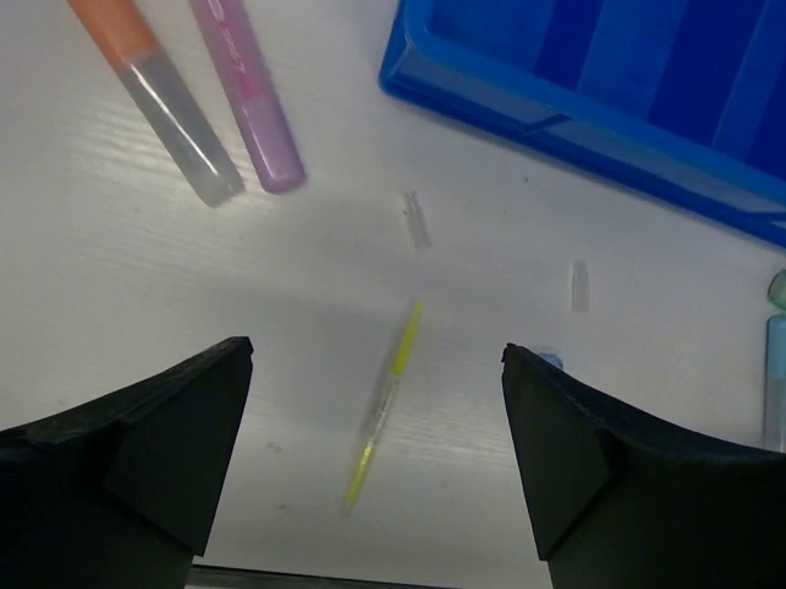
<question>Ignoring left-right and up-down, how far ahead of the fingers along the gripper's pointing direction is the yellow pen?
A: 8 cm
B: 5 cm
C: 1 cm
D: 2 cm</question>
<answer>B: 5 cm</answer>
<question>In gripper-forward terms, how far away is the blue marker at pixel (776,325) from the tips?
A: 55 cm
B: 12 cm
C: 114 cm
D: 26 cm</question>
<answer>B: 12 cm</answer>
